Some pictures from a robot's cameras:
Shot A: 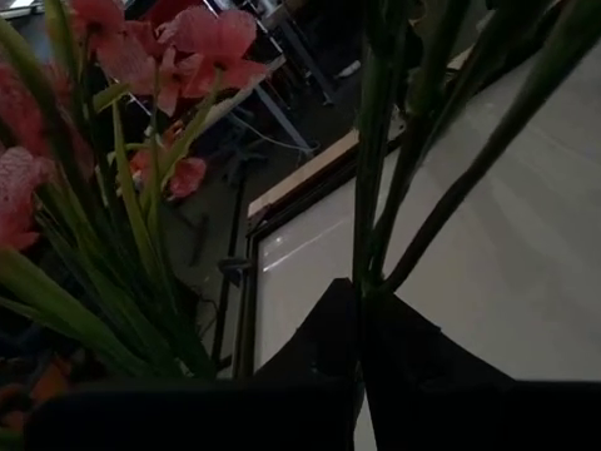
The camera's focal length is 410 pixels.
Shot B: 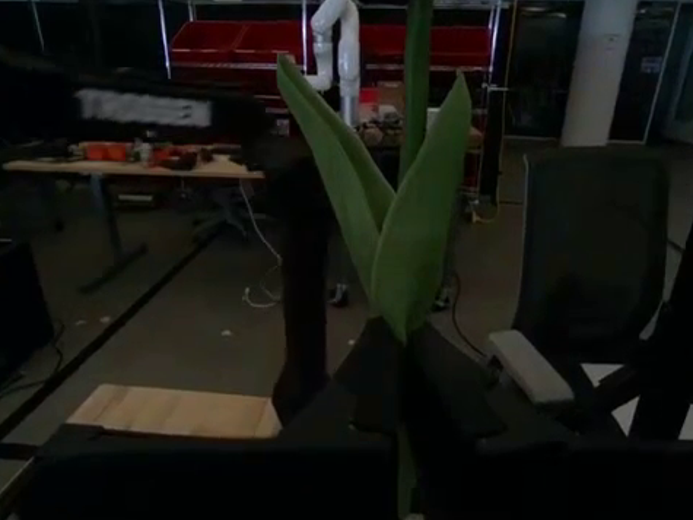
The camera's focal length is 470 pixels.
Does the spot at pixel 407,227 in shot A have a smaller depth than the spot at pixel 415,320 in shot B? No
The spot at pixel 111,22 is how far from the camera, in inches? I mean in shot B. 150.3
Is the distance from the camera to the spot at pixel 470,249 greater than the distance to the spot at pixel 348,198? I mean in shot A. No
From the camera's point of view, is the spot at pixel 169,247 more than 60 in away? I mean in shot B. Yes
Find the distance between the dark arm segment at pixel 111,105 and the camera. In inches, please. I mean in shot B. 13.5
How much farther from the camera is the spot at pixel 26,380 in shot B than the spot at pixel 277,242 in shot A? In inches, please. 55.1
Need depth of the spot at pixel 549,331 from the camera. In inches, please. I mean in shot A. 12.3
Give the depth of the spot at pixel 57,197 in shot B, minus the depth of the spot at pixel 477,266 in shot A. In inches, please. 151.5
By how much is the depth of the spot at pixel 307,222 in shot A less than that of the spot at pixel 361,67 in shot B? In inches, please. 61.8
